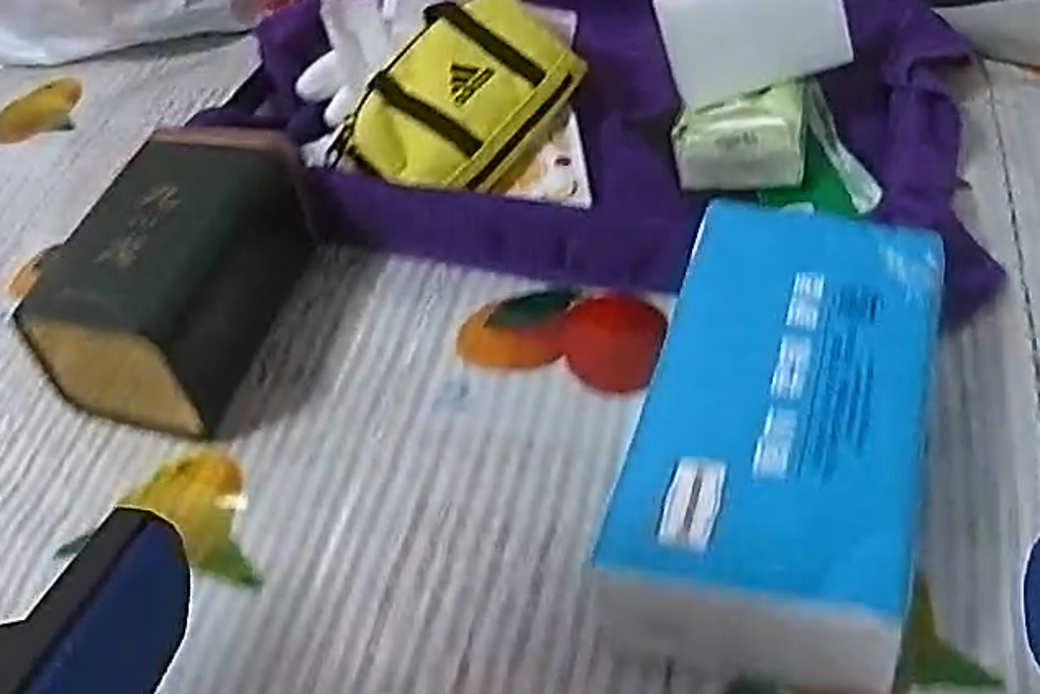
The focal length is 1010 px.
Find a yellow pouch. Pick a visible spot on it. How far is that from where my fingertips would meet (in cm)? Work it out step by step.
Where the fingertips would meet: pixel (616, 512), depth ≈ 12.9 cm
Yellow pouch: pixel (465, 105), depth ≈ 44.5 cm
Ahead = object depth - fingertip depth = 44.5 - 12.9 = 31.6 cm
Right of the fingertips ≈ -6.5 cm
Down from the fingertips ≈ -9.4 cm
Distance = √(ahead² + right² + down²) = √(31.6² + (-6.5)² + (-9.4)²) = 33.6 cm
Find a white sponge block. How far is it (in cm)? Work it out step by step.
Position in the image: (737, 31)
Edges: (667, 50), (841, 3)
Span in pixels = √((841 - 667)² + (50 - 3)²) = 180 px
Physical span ≈ 8.2 cm
Depth = focal length × physical span / span in pixels = 1010 × 8.2 / 180 = 46.0 cm
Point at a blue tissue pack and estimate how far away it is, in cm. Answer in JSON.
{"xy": [765, 512], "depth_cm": 26.8}
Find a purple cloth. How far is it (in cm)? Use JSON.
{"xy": [893, 105], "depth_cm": 45.7}
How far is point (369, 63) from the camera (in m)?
0.48
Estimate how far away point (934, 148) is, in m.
0.43
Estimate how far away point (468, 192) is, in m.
0.41
